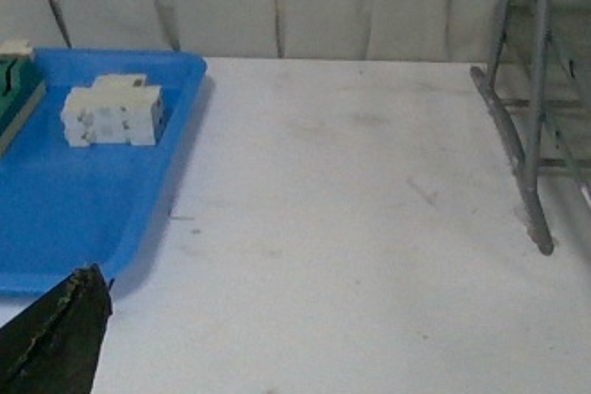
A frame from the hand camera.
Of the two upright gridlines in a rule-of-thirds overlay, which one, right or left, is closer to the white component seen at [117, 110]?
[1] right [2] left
[2] left
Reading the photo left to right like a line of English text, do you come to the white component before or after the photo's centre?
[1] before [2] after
[1] before
